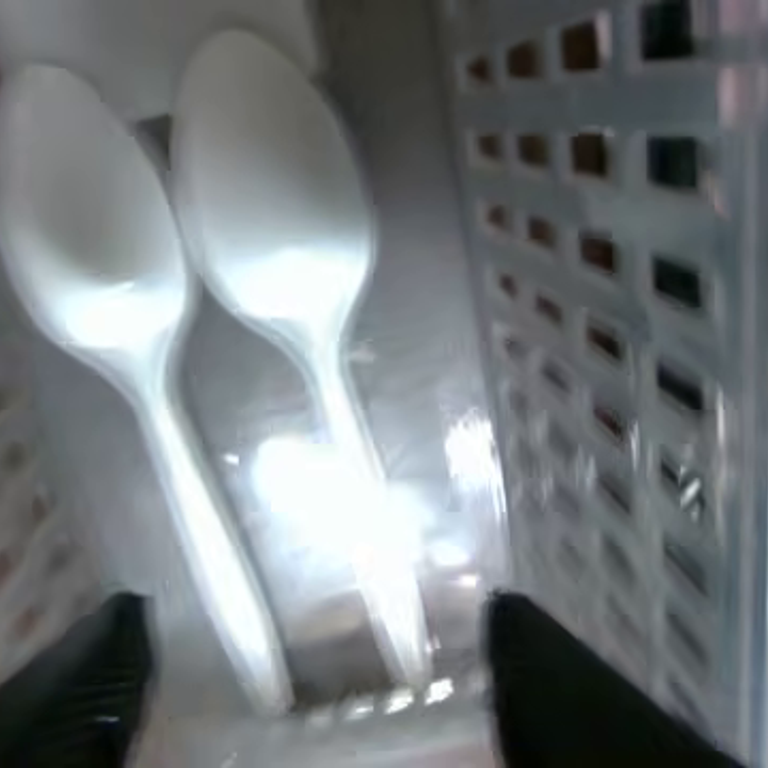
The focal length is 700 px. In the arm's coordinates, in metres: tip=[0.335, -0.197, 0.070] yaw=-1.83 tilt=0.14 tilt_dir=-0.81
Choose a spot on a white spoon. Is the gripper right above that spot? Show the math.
White spoon: pixel (84, 225)
Spot straight below the gripper: (282, 416)
Error right in the picture: about -0.043 m
Error up in the picture: about 0.046 m
Picture right, in the arm's axes = (cos(yaw), sin(yaw)) = (cos(-1.83), sin(-1.83)) = (-0.256, -0.967)
Picture up, in the arm's axes = (-sin(yaw), cos(yaw)) = (0.967, -0.256)
Move = error right * picture right + error up * picture up = -0.043 * (-0.256, -0.967) + 0.046 * (0.967, -0.256) = (0.055, 0.030) m
Target = tip + move = (0.335, -0.197) + (0.055, 0.030) = (0.390, -0.167) m
Length of the move = sqrt(0.055^2 + 0.030^2) = 0.063 m
Lined up (within 0.02 m)? 0.063 >= 0.02, so no
